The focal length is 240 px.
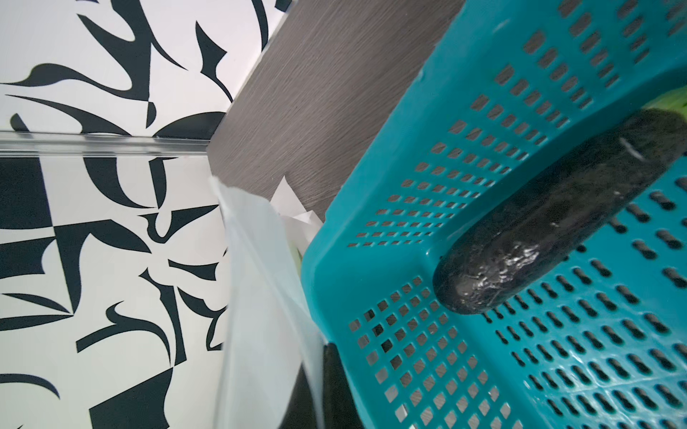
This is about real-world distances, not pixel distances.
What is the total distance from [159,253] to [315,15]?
548 millimetres

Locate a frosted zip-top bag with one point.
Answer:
(256, 297)

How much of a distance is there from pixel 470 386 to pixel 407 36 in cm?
25.6

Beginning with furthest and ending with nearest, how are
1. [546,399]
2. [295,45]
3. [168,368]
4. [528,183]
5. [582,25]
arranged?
[168,368] > [295,45] > [546,399] > [528,183] > [582,25]

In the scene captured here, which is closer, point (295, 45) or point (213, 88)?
point (295, 45)

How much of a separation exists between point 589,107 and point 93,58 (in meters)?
0.53

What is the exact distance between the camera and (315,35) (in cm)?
27.6

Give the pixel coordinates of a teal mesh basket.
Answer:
(335, 238)

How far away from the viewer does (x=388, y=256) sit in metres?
0.18

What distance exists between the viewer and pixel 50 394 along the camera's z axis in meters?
0.42

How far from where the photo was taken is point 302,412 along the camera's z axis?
0.07m

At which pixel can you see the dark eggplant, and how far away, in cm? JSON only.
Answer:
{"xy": [557, 222], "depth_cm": 11.9}

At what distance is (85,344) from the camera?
1.485 feet

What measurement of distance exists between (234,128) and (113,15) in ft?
0.67

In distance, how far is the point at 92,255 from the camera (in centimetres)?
47.8

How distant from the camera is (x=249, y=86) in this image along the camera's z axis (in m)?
0.40

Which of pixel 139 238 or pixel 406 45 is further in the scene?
pixel 139 238

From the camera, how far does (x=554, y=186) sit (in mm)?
122

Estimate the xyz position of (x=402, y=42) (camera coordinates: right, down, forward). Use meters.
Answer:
(0.060, -0.137, 0.203)

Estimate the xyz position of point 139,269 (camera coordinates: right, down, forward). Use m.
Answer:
(-0.415, 0.106, 0.522)
